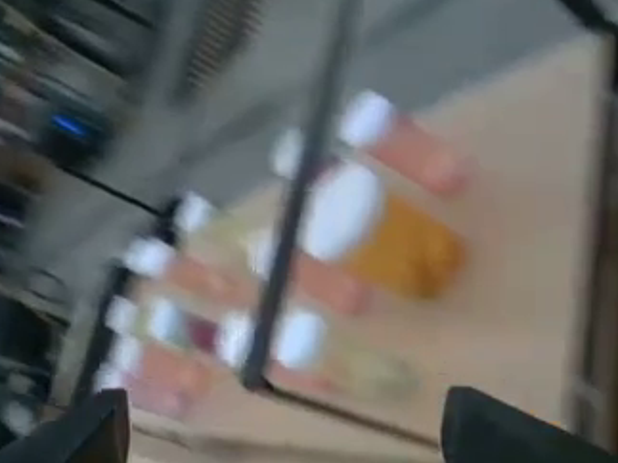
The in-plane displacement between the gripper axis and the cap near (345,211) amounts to 0.038 meters to the right and 0.003 meters up.
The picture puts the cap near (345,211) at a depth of 0.246 meters.
